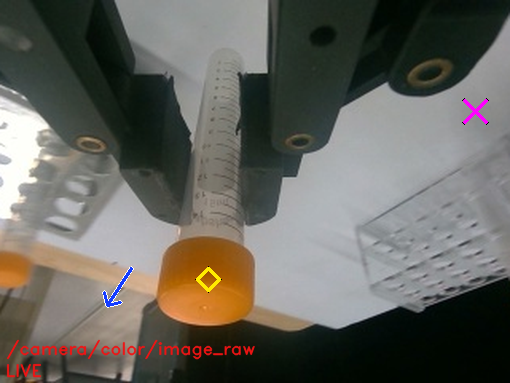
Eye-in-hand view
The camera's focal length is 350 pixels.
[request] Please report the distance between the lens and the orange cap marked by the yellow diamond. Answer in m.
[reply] 0.062 m
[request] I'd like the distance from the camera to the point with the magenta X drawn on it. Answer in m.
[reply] 0.258 m
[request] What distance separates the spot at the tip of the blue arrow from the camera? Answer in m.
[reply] 2.225 m
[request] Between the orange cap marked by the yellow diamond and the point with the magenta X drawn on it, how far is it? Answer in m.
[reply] 0.269 m
